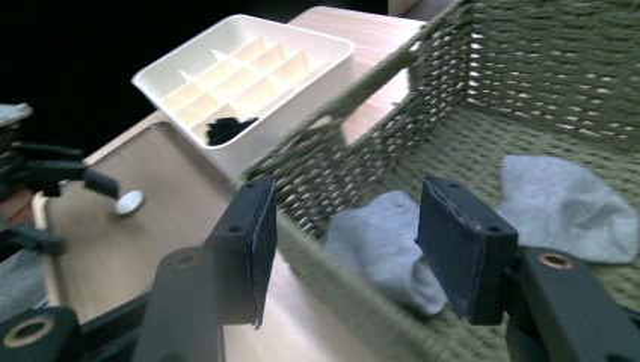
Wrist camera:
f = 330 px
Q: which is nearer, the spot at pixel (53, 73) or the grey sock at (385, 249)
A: the grey sock at (385, 249)
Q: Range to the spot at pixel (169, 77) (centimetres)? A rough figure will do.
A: 50 centimetres
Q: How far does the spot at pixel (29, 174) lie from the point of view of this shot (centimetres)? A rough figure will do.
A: 32 centimetres
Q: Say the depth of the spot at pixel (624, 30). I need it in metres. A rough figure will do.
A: 0.22 metres
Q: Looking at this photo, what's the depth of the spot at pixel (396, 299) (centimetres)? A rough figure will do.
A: 22 centimetres
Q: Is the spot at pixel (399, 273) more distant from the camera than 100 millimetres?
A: yes
